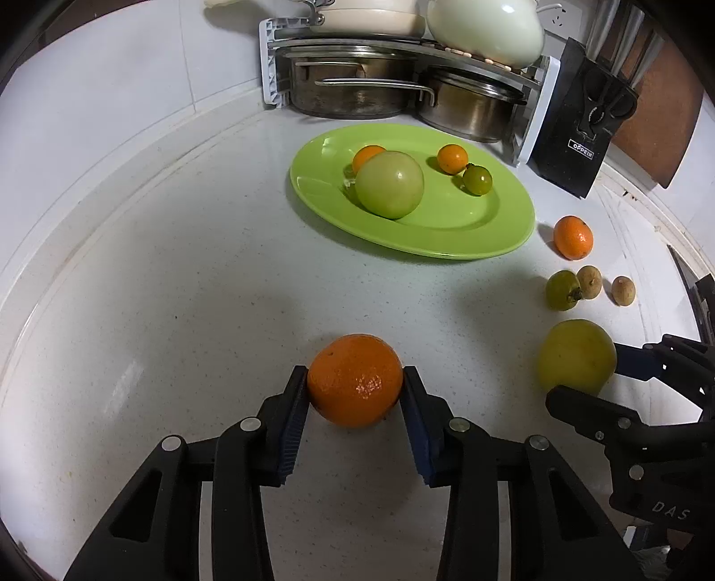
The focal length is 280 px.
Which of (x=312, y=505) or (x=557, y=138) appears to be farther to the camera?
(x=557, y=138)

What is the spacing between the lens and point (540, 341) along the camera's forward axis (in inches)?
5.87

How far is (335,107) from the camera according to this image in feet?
1.020

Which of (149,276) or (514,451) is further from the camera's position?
(149,276)

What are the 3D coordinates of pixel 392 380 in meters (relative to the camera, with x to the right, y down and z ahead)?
(0.015, 0.030, 0.103)

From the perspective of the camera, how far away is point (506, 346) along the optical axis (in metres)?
0.147

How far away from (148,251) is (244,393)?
0.153 m

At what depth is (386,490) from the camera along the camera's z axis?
104mm

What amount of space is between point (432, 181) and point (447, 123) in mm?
174

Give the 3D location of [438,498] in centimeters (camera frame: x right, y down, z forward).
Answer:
(3.9, 9.2, 10.2)

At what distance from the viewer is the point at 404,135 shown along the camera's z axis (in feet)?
0.890

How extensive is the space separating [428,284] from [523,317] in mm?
70

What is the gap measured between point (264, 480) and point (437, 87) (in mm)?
430

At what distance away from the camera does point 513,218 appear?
193 millimetres

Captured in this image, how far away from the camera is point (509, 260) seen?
187 millimetres

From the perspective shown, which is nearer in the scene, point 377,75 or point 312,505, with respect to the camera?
point 312,505

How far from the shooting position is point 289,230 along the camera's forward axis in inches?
7.54

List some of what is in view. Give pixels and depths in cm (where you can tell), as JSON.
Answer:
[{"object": "orange", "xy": [355, 380], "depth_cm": 9.7}, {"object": "black knife block", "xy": [577, 148]}, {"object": "white rack", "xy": [273, 63]}]
